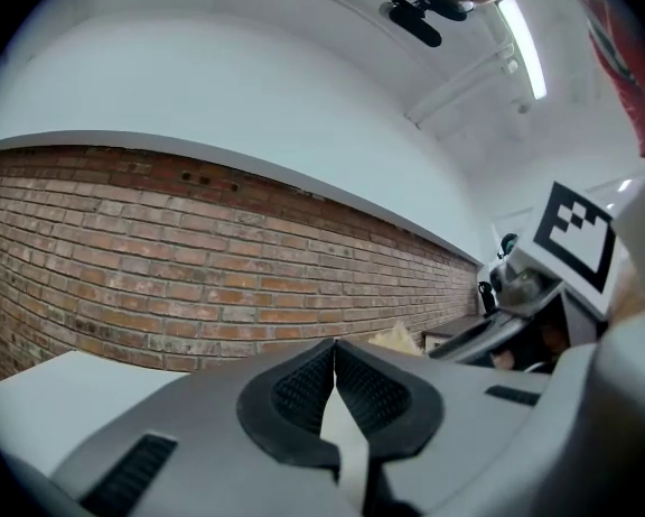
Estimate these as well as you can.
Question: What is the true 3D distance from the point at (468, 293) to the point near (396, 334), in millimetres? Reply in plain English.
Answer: Close to 2447 millimetres.

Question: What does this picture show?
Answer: A wide-angle view over a grey gripper with dark textured fingers shows a red brick wall below a white upper wall, with a black-and-white marker cube and some clutter on the right under a bright ceiling light.

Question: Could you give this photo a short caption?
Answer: A gripper's-eye view of a brick wall and a cube with a black-and-white marker.

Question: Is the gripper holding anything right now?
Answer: No, nothing can be seen held between its dark fingers.

